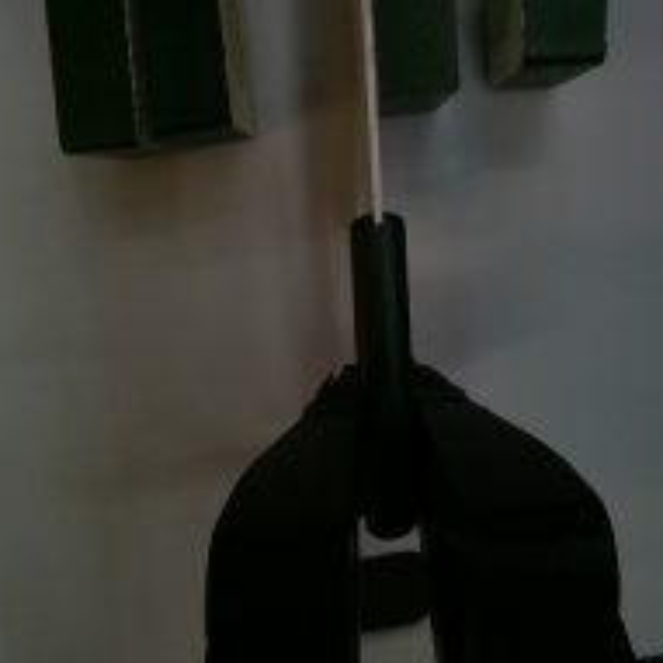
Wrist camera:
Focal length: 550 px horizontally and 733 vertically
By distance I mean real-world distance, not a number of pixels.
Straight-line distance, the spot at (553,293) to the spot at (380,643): 109 millimeters.
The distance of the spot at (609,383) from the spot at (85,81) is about 172 millimeters.
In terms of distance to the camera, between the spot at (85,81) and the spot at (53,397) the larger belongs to the spot at (53,397).
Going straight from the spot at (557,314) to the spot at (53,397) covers 171 millimeters.
